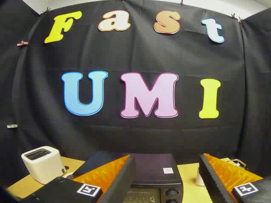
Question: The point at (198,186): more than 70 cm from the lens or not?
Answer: Nope

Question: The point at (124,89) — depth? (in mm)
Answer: Looks like 877 mm.

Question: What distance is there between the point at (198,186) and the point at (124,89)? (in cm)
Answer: Just about 74.3 cm.

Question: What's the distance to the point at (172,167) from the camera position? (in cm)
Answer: I'd estimate 39.0 cm.

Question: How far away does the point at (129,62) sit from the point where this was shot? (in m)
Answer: 0.885 m or so.

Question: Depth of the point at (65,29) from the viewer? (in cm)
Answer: That's 89.5 cm.

